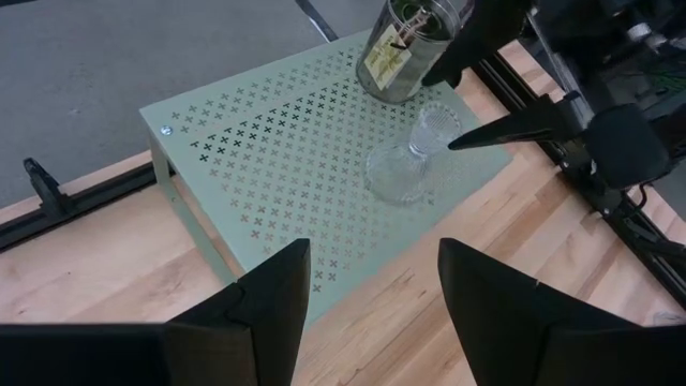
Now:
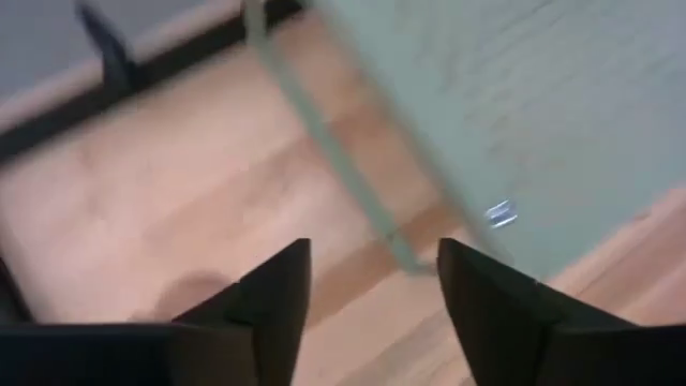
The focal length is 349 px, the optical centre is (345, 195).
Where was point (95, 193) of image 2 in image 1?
[18, 297]
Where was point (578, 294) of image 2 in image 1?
[385, 352]
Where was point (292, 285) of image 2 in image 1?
on the gripper
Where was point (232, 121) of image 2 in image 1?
[139, 240]
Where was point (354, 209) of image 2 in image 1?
hidden
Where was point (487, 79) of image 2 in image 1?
[280, 232]
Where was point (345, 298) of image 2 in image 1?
hidden
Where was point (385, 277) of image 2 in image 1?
hidden
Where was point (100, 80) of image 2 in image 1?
[36, 207]
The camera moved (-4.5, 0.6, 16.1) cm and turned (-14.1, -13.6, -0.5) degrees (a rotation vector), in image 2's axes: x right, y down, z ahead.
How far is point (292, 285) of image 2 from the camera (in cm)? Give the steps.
In image 1: it moves with the camera, so can't triangulate
Depth ≈ 8.2 cm
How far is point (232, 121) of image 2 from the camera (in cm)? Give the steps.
In image 1: (139, 240)
Lens distortion: small
Corrected for the turn = (139, 240) rotated by (14.1, 13.6, 0.5) degrees = (239, 152)
Parallax in y = 152 - 121 = 31 px
Pixels from centre = 152 - 195 = -43 px
Depth = (focal length * move down - pixels from centre * move ahead) / parallax = (349 * 0.6 - (-43) * 16.1) / 31 = (209.4 - (-692.3)) / 31 = 901.7 / 31 = 29.1 cm
